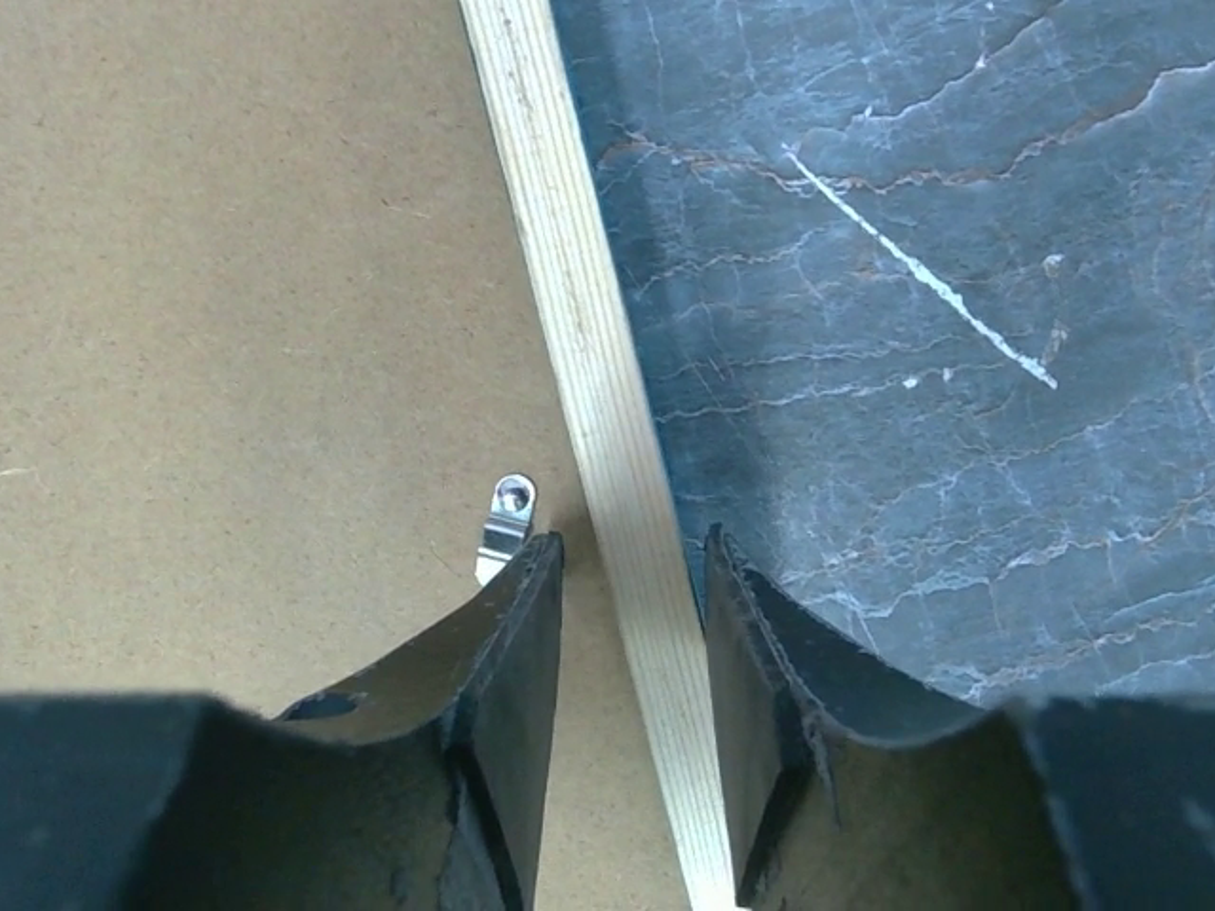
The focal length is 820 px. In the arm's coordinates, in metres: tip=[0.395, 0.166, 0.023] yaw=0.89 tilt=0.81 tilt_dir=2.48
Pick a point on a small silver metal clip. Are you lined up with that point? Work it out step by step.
Small silver metal clip: at (505, 517)
Where the gripper would land, going straight down: (633, 547)
Offset right in the picture ≈ -0.024 m
Offset up in the picture ≈ 0.005 m
Picture right, in the arm's axes = (cos(yaw), sin(yaw)) = (cos(0.89), sin(0.89)) = (0.629, 0.777)
Picture up, in the arm's axes = (-sin(yaw), cos(yaw)) = (-0.777, 0.629)
Move = offset right · picture right + offset up · picture up = -0.024 · (0.629, 0.777) + 0.005 · (-0.777, 0.629) = (-0.019, -0.016) m
New position = tip + move = (0.395, 0.166) + (-0.019, -0.016) = (0.376, 0.150) m
Distance to move = √((-0.019)² + (-0.016)²) = 0.025 m
Lined up (within 0.02 m)? 0.025 ≥ 0.02, so no
